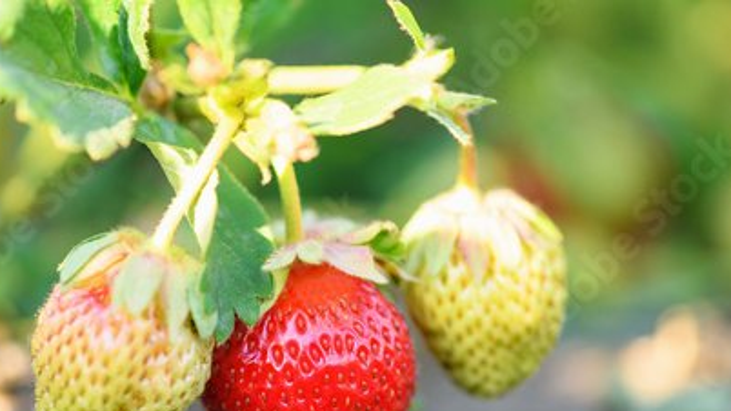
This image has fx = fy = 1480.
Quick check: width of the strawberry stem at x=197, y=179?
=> 0.003 m.
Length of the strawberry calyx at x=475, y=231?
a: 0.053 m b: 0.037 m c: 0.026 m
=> c: 0.026 m
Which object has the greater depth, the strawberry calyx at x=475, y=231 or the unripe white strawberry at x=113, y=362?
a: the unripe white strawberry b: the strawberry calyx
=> b: the strawberry calyx
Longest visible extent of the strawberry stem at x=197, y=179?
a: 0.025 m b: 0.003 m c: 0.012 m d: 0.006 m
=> a: 0.025 m
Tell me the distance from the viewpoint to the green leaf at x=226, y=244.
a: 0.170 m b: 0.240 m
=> b: 0.240 m
